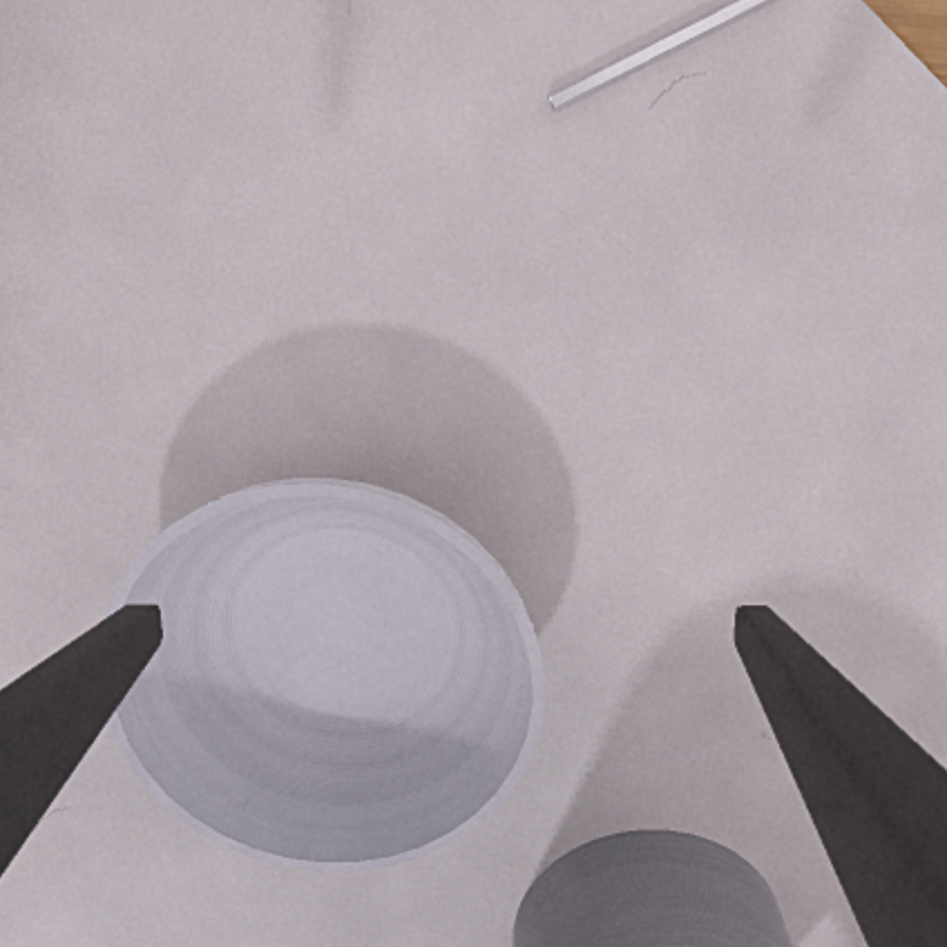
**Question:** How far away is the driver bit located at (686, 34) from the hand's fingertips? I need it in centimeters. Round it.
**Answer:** 14 centimeters.

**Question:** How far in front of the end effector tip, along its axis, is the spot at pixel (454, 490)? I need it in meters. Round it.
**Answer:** 0.08 meters.

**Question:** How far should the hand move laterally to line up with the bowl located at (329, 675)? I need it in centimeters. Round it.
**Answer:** 4 centimeters left.

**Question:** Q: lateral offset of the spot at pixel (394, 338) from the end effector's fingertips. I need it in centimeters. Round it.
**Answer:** 2 centimeters left.

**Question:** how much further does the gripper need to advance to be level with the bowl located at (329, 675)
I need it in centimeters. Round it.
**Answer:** 8 centimeters.

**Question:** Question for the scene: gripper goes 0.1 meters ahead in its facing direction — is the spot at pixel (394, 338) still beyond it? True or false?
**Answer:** False.

